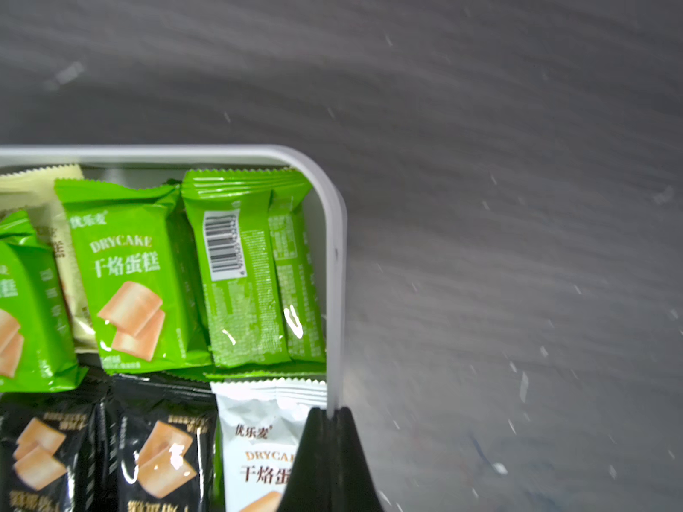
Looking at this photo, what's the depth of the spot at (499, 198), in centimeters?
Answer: about 16.6 centimeters
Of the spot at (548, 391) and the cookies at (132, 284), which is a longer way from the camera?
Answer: the spot at (548, 391)
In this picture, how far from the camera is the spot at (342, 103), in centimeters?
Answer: about 15.5 centimeters
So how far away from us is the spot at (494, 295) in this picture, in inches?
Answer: about 6.9 inches
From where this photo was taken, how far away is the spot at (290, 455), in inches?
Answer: about 4.6 inches
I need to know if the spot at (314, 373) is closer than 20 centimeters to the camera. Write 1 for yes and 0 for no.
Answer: 1
